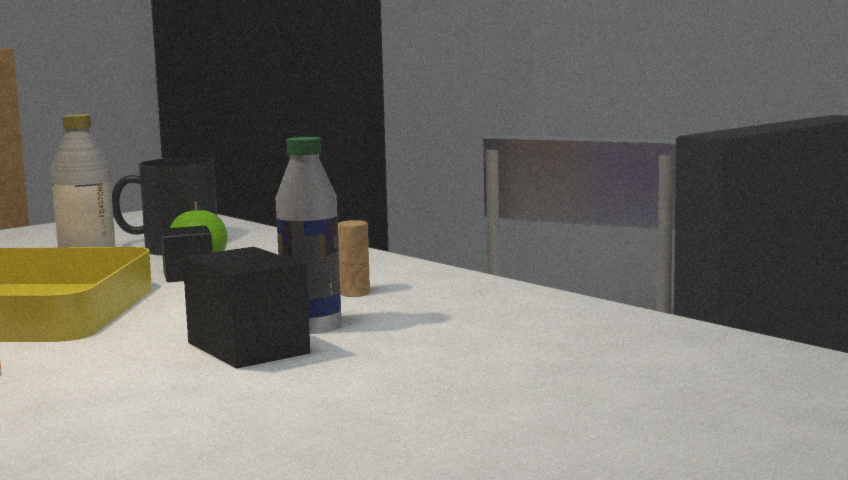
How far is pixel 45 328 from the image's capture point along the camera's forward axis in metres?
1.058

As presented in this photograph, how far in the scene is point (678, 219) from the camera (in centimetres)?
209.3

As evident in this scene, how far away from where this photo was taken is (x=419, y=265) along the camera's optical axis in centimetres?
133.8

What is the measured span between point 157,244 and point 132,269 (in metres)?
0.246

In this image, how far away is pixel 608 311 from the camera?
3.659 ft

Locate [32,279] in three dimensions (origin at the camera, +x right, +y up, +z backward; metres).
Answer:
(-0.422, -0.043, -1.280)

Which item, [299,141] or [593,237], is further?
[593,237]

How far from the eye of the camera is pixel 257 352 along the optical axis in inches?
38.32

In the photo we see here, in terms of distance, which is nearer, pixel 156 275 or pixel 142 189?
pixel 156 275

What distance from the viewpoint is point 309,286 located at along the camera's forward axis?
105.5cm

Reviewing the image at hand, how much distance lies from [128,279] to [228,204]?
156.0 cm

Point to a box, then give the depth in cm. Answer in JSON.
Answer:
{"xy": [247, 305], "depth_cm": 96.2}

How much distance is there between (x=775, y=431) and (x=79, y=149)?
807mm

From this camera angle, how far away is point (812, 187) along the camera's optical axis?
219.6cm

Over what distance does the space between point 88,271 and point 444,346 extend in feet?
1.512

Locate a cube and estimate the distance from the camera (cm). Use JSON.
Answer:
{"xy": [182, 246], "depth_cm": 128.1}

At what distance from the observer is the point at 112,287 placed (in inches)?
44.48

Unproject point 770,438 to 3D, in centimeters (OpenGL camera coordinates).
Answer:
(22.8, -13.0, -78.1)

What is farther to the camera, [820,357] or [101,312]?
[101,312]
